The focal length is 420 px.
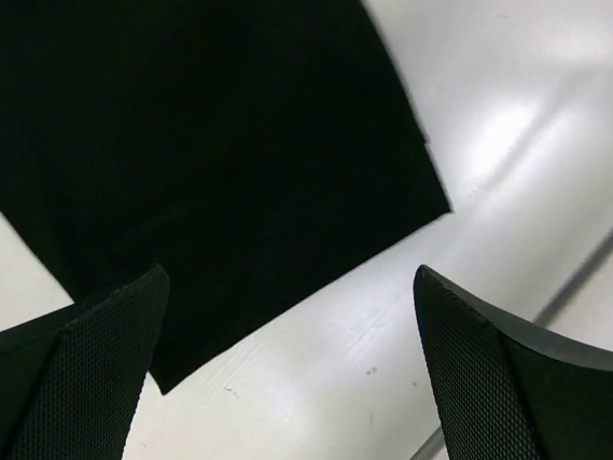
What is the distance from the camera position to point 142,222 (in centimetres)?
31.9

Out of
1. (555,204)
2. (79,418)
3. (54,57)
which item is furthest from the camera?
(555,204)

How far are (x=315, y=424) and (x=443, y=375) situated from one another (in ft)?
0.92

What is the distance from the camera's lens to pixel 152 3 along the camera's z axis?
0.30m

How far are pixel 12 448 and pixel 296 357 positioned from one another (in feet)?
0.95

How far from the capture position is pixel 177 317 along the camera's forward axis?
33.2cm

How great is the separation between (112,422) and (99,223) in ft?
0.80

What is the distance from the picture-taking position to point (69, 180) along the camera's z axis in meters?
0.31

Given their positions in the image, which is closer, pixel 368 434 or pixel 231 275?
pixel 231 275

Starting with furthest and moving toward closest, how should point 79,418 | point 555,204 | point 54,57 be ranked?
point 555,204 → point 54,57 → point 79,418

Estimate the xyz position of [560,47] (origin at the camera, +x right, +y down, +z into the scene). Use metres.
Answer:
(0.203, -0.145, 0.333)

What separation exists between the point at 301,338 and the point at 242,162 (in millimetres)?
150

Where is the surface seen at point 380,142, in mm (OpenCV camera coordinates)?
(57, -67, 325)

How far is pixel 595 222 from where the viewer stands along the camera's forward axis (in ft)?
1.17

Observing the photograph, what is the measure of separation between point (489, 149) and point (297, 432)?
0.28 m

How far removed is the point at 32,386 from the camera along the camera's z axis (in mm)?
75

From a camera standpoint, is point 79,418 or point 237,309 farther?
point 237,309

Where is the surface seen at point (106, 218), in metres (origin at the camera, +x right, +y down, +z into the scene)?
(-0.151, -0.009, 0.316)

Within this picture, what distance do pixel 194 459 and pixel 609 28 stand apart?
1.606 ft

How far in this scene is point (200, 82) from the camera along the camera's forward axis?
1.012ft

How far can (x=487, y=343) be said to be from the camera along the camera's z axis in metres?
0.09

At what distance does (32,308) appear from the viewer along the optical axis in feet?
1.06

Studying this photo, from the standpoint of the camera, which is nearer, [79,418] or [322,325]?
[79,418]
